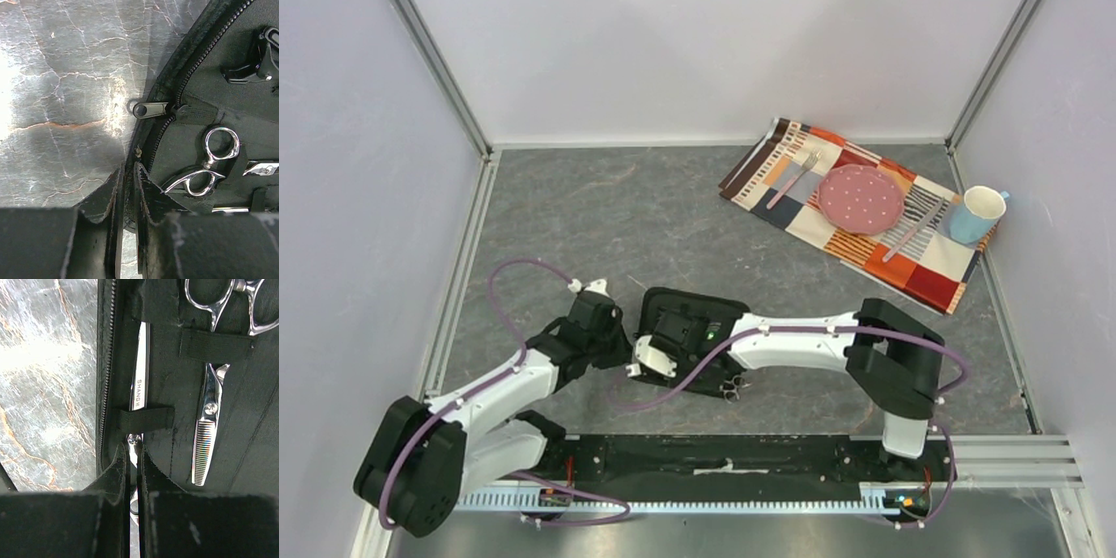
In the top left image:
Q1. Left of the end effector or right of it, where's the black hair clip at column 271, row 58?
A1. right

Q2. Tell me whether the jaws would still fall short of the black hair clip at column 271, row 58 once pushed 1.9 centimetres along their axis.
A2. Yes.

